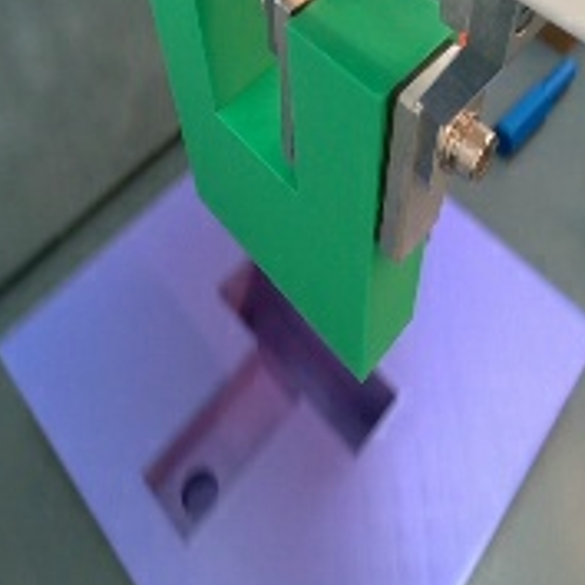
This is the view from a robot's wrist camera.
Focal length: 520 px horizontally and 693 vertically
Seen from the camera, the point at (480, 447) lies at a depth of 25 centimetres.
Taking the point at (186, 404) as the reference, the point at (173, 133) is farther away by 15 centimetres.
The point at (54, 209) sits 37 centimetres from the camera.
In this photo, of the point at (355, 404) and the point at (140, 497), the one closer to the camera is the point at (140, 497).
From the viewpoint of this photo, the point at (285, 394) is 29 centimetres away.
